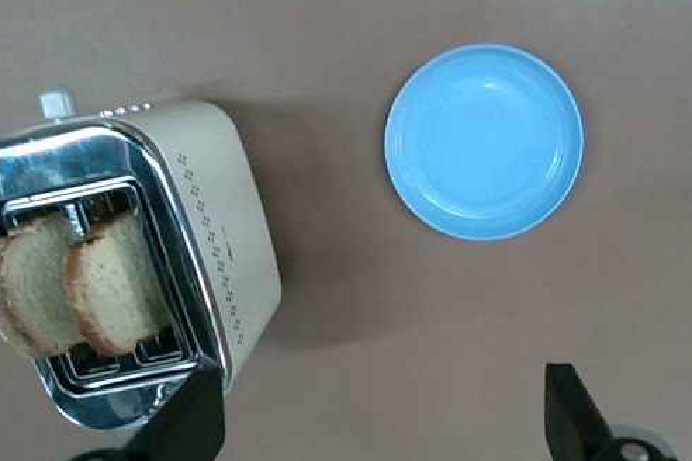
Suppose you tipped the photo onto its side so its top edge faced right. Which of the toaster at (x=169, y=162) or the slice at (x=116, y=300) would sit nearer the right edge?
the toaster
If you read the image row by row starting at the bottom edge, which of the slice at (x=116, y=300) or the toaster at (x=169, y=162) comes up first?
the slice
